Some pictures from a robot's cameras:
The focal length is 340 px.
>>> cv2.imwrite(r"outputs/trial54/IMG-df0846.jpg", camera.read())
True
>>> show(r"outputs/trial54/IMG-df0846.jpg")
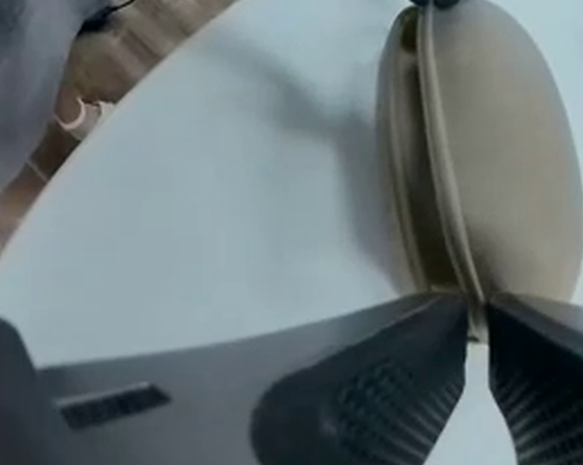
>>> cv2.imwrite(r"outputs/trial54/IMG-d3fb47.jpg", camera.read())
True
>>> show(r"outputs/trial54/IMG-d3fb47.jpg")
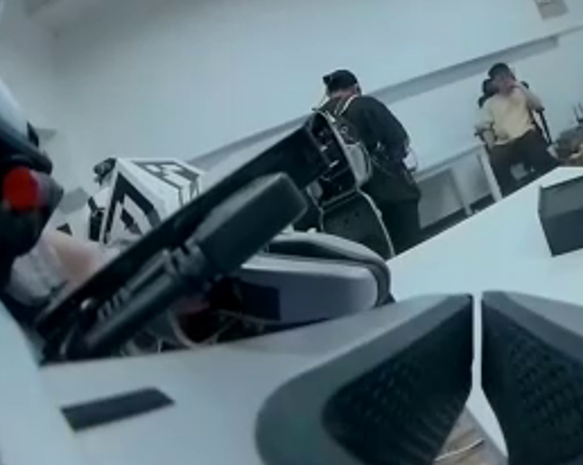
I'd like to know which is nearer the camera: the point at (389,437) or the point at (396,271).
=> The point at (389,437)
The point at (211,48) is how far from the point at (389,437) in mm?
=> 3345 millimeters
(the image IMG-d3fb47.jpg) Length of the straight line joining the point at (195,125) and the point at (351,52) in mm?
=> 1490 millimeters
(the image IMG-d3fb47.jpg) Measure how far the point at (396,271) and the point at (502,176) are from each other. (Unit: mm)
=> 2400 millimeters
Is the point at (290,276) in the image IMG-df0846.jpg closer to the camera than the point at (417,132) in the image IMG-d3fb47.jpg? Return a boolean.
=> True
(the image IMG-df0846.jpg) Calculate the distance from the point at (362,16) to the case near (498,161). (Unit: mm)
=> 115 millimeters
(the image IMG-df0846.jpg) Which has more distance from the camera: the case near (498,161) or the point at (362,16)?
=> The point at (362,16)
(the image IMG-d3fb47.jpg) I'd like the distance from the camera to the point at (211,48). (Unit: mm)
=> 2930 millimeters
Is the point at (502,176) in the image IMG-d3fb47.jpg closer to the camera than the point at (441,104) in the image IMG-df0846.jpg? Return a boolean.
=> False
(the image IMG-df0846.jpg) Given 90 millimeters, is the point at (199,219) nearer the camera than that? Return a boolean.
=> False
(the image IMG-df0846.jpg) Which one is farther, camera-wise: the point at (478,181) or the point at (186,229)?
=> The point at (186,229)
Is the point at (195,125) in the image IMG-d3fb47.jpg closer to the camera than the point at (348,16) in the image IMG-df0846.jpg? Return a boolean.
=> False
